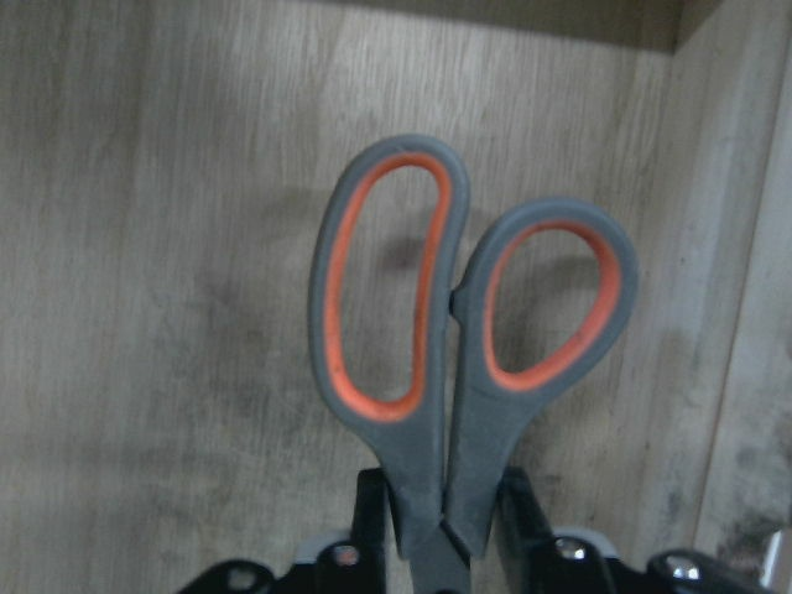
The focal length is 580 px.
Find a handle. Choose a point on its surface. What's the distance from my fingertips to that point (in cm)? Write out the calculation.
Where the fingertips would meet: pixel (441, 506), depth ≈ 16.0 cm
Handle: pixel (402, 430), depth ≈ 14.0 cm
Forward = object depth − fingertip depth = 14.0 − 16.0 = -2.0 cm
Right of the fingertips ≈ -1.1 cm
Down from the fingertips ≈ -2.6 cm
Distance = √(forward² + right² + down²) = √((-2.0)² + (-1.1)² + (-2.6)²) = 3.5 cm
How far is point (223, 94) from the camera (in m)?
0.166
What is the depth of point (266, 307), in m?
0.174
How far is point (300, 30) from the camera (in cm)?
16.5
